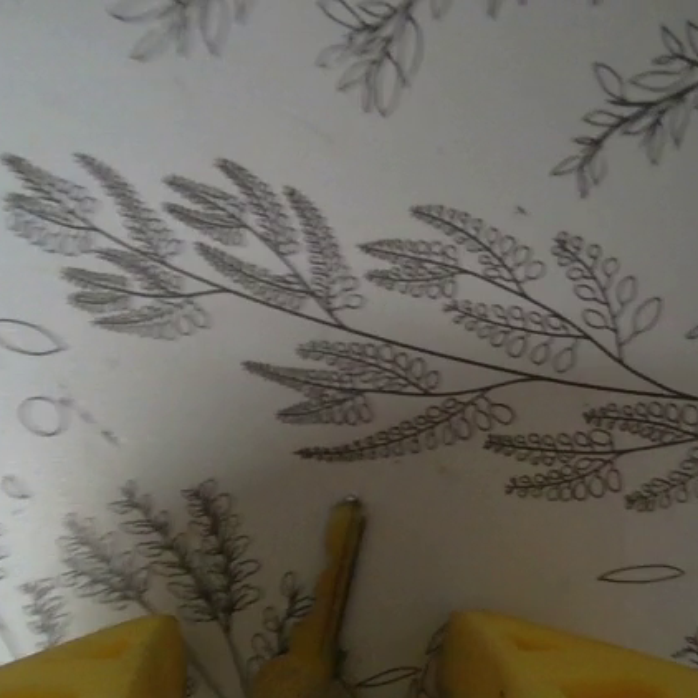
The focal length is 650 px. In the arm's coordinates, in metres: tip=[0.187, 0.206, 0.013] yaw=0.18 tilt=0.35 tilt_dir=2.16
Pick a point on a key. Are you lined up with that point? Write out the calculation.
Key: pixel (331, 596)
Where the gripper would land: (318, 642)
Offset right in the picture ≈ 0.001 m
Offset up in the picture ≈ 0.008 m
Picture right, in the arm's axes = (cos(yaw), sin(yaw)) = (cos(0.18), sin(0.18)) = (0.984, 0.179)
Picture up, in the arm's axes = (-sin(yaw), cos(yaw)) = (-0.179, 0.984)
Move = offset right × picture right + offset up × picture up = 0.001 × (0.984, 0.179) + 0.008 × (-0.179, 0.984) = (0.000, 0.008) m
New position = tip + move = (0.187, 0.206) + (0.000, 0.008) = (0.187, 0.214) m
Length of the move = √(0.000² + 0.008²) = 0.008 m
Lined up (within 0.02 m)? 0.008 < 0.02, so yes
